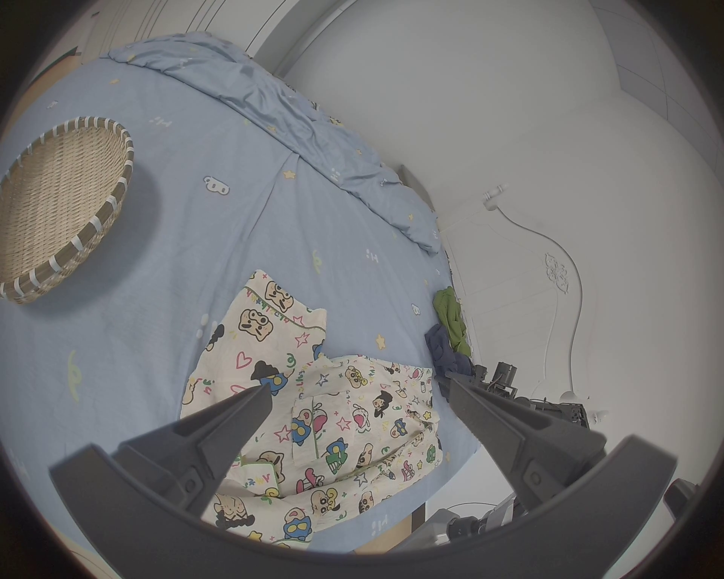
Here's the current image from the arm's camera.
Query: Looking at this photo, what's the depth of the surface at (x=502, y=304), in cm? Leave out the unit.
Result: 88.6
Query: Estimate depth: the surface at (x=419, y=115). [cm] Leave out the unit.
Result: 111.5
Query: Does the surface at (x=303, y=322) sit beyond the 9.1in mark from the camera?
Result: yes
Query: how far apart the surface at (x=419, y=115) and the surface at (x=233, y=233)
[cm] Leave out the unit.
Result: 159.8
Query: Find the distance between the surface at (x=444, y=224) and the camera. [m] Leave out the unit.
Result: 1.368
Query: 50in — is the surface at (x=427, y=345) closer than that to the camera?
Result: yes
